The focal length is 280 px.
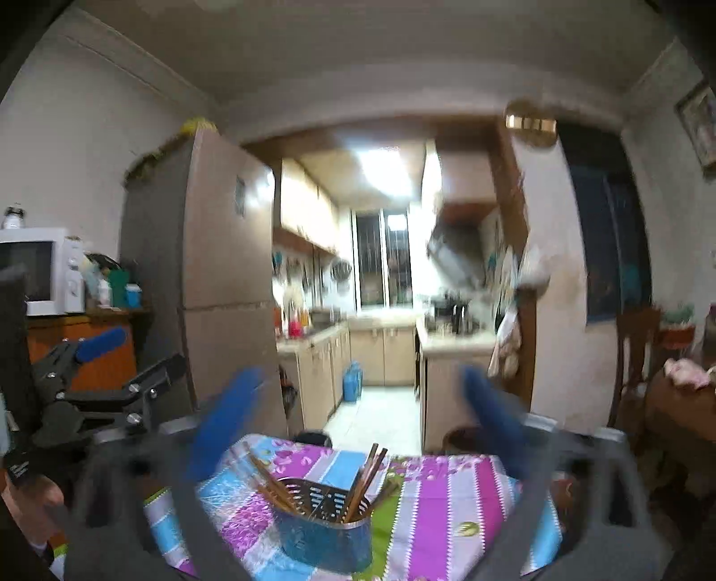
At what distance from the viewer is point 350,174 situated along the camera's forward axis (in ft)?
8.63

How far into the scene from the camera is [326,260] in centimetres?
361.9

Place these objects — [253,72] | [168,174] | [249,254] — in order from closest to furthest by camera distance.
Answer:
1. [168,174]
2. [249,254]
3. [253,72]

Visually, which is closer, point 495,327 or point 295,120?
point 295,120

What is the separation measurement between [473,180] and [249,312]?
1.48 m

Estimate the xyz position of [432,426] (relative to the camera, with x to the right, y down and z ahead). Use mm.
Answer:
(472, 847, 1590)

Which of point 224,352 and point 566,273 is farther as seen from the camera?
point 566,273

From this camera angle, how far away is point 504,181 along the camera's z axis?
131.9 centimetres

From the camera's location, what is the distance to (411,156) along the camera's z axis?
7.425 feet

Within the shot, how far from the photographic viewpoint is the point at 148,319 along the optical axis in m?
0.84

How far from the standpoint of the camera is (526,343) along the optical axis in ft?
4.07

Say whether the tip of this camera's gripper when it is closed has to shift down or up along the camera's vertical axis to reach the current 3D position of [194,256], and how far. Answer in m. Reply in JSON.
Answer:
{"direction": "up", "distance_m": 0.173}

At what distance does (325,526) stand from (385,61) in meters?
2.03

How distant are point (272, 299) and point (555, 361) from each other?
1517 millimetres

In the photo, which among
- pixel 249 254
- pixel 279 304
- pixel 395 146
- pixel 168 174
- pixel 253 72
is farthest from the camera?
pixel 279 304

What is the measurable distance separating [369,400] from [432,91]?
9.195 feet

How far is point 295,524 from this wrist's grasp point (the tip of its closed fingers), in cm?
30.9

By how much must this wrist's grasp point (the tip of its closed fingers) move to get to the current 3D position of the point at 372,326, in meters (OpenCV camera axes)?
(0.138, 0.316, 3.006)

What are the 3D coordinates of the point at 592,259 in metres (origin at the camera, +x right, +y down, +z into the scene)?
(1.360, -0.210, 1.167)

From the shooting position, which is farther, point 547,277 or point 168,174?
point 547,277

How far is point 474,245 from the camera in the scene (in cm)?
212.7

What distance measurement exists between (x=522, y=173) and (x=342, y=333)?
2265 mm

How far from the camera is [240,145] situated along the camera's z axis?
57.17 inches

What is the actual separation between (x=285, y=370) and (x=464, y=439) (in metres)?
1.23

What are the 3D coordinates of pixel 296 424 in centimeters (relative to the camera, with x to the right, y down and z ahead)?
(-44.0, 89.1, 171.0)

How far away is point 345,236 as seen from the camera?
363.8 cm

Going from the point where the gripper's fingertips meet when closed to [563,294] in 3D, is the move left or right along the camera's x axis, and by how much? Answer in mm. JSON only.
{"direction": "right", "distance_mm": 1072}
